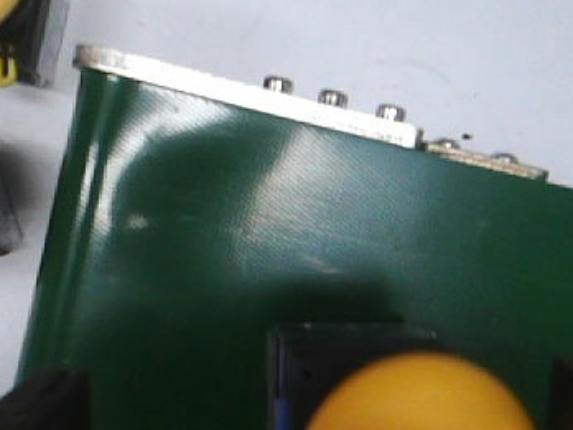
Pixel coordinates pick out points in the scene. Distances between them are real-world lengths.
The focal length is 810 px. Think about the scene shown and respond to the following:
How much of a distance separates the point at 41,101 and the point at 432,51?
0.12 m

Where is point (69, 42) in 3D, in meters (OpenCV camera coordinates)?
(-0.065, -0.052, 0.249)

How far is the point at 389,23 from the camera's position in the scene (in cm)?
25.9

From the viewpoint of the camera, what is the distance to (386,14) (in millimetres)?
259

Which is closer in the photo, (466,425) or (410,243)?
(466,425)

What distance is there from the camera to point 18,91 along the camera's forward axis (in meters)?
0.25

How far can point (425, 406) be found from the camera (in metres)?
0.11

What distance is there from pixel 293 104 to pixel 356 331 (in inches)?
2.20

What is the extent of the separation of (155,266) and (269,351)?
3.2cm

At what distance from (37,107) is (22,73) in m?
0.03

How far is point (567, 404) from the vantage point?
111 millimetres

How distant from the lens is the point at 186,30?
0.25 m

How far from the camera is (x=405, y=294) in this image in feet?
0.62

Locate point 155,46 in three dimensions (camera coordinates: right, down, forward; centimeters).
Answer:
(-4.0, -5.2, 25.2)

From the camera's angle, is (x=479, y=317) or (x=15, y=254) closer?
(x=479, y=317)

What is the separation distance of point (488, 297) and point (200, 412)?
73 millimetres

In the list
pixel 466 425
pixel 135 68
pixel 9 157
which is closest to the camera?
pixel 466 425

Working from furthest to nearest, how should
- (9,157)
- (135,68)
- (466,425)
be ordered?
(9,157) > (135,68) > (466,425)

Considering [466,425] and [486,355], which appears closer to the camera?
[466,425]

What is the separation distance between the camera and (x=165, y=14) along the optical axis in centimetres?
25.2

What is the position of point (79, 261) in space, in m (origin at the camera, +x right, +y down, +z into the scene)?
(-0.046, 0.010, 0.184)

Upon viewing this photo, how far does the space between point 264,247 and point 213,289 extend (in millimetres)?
15

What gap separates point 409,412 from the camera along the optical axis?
11.1cm
